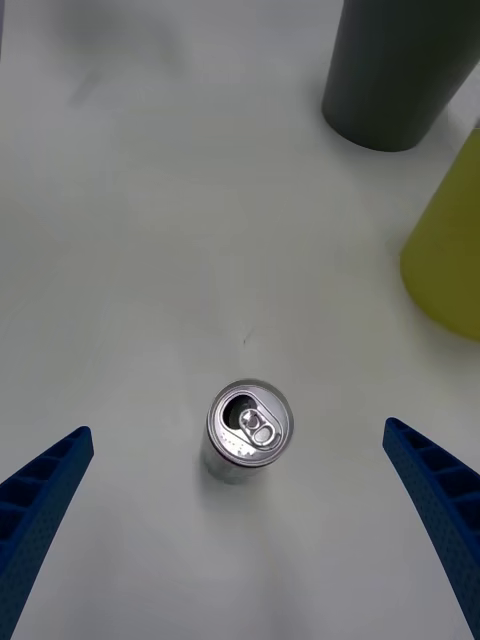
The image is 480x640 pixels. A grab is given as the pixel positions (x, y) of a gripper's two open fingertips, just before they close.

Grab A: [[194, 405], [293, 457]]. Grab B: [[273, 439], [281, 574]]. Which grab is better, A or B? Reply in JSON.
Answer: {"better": "A", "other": "finger_hits_object"}

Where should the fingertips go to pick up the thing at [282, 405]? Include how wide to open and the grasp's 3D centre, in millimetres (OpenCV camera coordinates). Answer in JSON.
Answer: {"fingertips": [[197, 398], [289, 467]], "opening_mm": 73, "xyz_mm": [4, 71, 255]}

